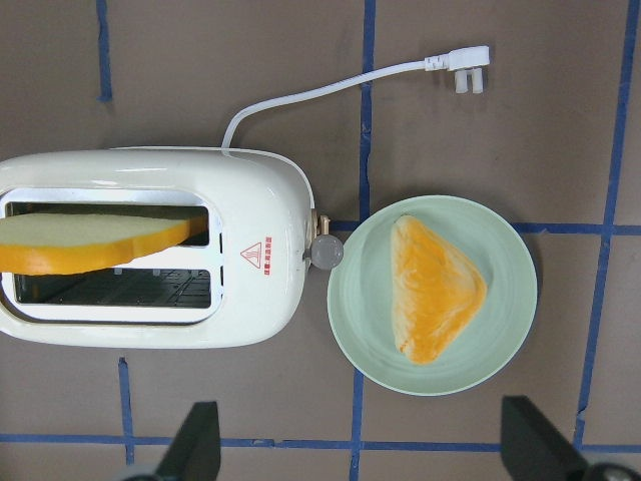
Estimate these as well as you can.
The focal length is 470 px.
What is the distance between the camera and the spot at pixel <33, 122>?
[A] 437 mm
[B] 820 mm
A
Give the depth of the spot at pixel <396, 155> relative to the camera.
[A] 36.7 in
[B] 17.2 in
B
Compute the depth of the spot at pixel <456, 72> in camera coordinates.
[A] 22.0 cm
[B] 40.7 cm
B
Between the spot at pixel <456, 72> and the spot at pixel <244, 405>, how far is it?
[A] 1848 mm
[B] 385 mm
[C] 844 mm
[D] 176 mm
B
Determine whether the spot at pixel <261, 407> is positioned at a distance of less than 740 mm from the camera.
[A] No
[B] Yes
B
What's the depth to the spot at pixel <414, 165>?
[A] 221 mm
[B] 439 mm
B
